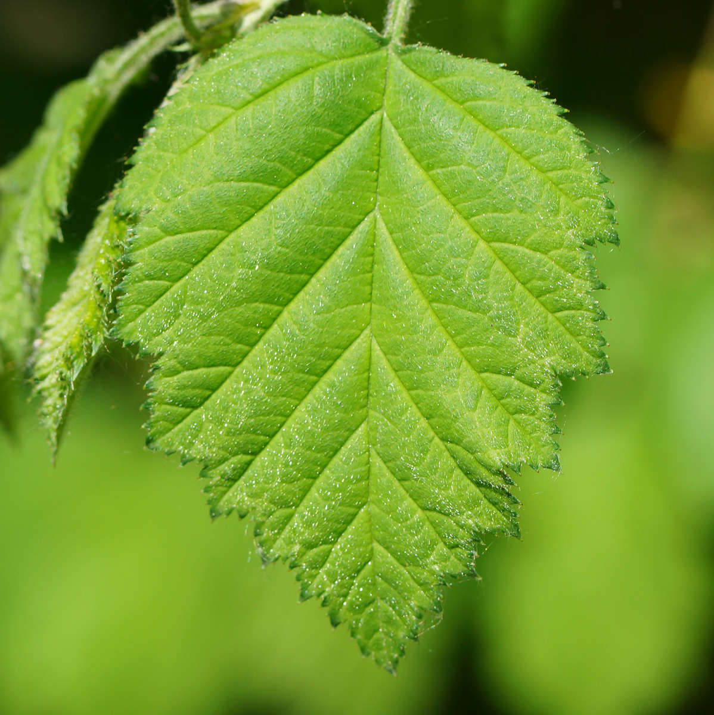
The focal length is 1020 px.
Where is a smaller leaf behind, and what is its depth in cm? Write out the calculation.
Position in the image: (78, 321)
Edge pixels: (52, 451), (112, 199)
Size in the image = sqrt((112 - 52)^2 + (451 - 199)^2) = 259 px
Actual size ≈ 3.0 cm
Distance = focal length * actual size / size in the image = 1020 * 3.0 / 259 = 11.8 cm
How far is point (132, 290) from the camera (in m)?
0.109
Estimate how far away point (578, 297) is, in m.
0.108
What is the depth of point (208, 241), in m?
0.110
